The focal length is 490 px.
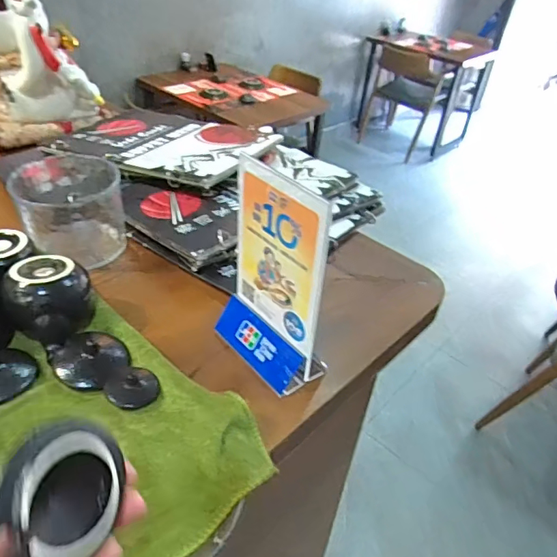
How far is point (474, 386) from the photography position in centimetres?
204.3

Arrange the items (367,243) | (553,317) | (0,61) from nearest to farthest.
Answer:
(367,243) < (0,61) < (553,317)

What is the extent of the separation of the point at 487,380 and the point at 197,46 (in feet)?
7.155

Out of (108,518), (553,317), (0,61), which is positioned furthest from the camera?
(553,317)

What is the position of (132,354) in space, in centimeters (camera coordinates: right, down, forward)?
(-13.2, 6.9, 44.2)

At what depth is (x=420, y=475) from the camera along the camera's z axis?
1.672 metres

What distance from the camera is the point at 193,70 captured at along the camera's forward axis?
2.590 metres

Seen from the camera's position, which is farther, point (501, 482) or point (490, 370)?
point (490, 370)

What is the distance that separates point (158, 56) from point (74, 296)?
2276 millimetres

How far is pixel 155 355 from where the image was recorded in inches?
17.18

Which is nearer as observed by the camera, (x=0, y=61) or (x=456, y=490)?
(x=0, y=61)

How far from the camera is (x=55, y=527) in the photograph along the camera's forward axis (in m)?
0.198

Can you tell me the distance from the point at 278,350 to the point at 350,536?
1.269 m

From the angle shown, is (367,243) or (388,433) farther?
(388,433)

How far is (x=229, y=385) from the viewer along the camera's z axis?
0.443m

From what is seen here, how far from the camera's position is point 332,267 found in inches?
23.82

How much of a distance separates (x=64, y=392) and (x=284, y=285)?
0.203 m

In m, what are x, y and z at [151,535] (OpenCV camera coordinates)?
(-0.084, 0.171, 0.325)

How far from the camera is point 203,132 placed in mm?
741

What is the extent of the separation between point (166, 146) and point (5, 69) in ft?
0.978

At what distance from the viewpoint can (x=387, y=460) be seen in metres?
1.674

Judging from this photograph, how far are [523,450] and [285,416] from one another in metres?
1.762

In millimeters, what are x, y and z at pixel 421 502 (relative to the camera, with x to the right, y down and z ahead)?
(469, 733, 1604)
